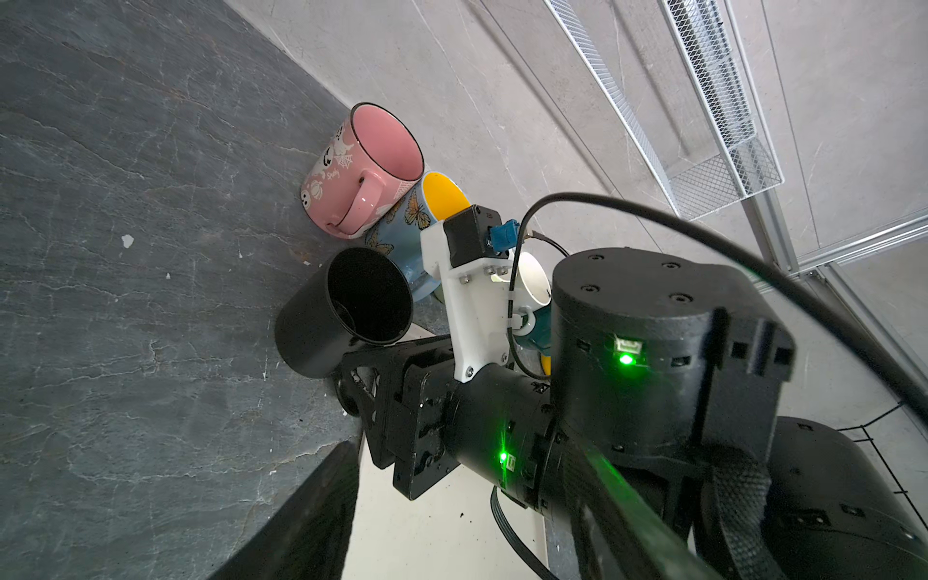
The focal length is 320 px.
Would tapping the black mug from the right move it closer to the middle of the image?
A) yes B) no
B
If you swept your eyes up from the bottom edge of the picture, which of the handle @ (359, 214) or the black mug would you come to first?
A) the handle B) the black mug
B
